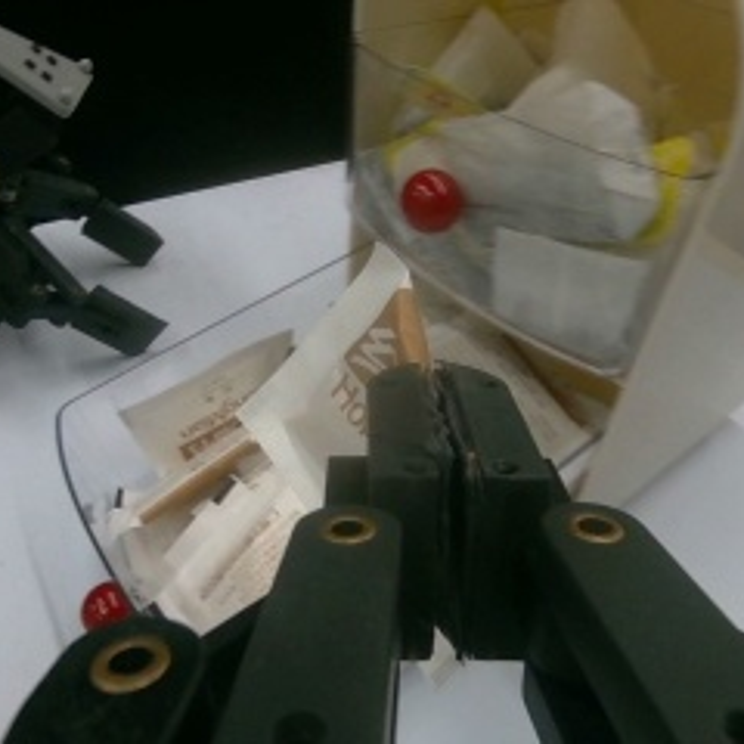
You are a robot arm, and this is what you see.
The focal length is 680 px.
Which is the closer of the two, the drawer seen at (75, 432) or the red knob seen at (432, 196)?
red knob

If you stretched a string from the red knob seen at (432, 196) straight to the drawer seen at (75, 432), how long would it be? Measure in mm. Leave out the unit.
139

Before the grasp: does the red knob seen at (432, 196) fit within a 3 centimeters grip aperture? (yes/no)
yes

